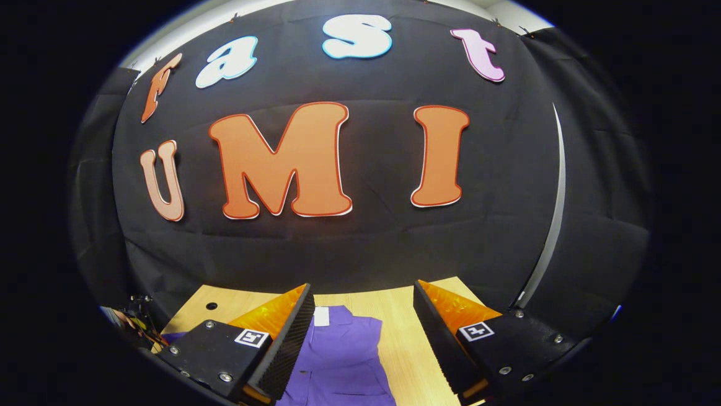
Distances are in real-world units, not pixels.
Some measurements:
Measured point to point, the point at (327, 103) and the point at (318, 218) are 0.318 metres apart.
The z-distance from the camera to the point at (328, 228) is 0.515 metres.
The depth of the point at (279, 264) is 0.555 metres.
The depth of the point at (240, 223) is 0.475 metres.
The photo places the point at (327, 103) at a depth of 0.384 metres.
